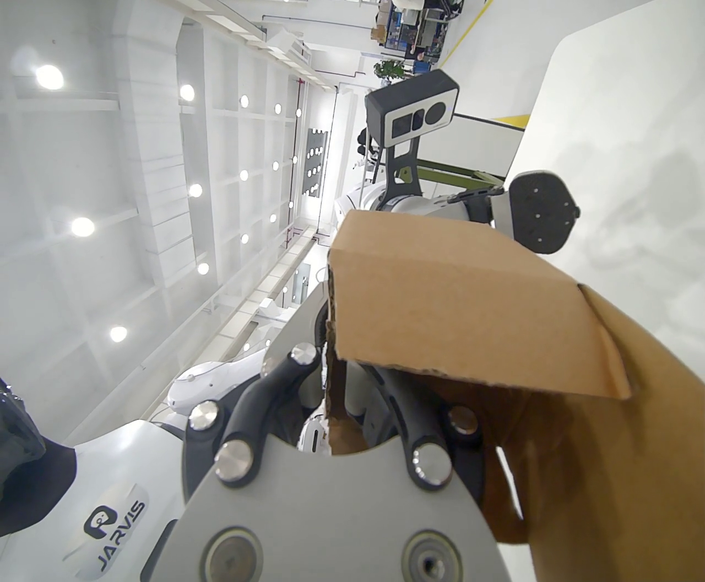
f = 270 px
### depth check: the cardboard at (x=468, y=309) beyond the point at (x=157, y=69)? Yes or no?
no

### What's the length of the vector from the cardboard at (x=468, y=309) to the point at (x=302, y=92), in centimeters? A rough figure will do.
736

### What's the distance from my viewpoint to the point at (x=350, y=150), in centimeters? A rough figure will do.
589

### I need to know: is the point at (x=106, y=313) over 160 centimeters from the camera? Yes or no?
yes

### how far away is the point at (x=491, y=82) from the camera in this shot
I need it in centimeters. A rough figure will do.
197

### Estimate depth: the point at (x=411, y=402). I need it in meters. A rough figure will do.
0.07

